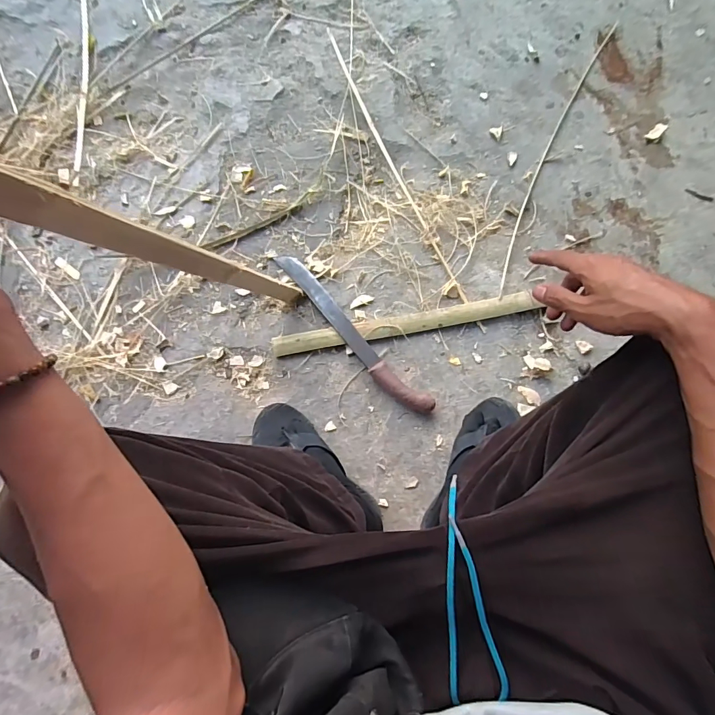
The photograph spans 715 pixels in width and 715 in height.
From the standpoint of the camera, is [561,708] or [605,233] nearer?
[561,708]

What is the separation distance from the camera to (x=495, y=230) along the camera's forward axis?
2.864ft

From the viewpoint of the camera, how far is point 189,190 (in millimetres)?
876

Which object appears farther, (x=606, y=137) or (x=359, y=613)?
(x=606, y=137)

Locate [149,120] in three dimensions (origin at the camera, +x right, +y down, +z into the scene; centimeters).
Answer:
(-46.7, -53.2, 93.7)

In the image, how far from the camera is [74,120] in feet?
2.97

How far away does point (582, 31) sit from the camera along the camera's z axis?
101.2 centimetres

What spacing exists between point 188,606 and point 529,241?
864mm

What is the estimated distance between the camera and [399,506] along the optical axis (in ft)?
2.44

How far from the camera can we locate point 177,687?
0.25m

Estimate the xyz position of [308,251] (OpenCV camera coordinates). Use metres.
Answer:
(-0.100, -0.216, 0.849)

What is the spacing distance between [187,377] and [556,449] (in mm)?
637

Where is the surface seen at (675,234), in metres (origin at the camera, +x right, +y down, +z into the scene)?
(0.672, -0.259, 0.882)

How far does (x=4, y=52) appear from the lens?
3.165 ft

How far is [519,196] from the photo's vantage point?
890 mm

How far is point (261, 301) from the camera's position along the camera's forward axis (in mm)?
825

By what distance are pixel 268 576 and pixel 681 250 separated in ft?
3.31

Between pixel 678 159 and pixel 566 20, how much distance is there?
439 mm

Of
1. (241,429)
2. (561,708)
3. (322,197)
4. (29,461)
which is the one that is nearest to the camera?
(29,461)

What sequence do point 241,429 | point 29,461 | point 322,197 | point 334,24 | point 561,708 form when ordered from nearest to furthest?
point 29,461 < point 561,708 < point 241,429 < point 322,197 < point 334,24

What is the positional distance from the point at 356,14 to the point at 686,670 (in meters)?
1.30

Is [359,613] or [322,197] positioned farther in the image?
[322,197]

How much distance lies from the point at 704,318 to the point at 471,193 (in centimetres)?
66.0
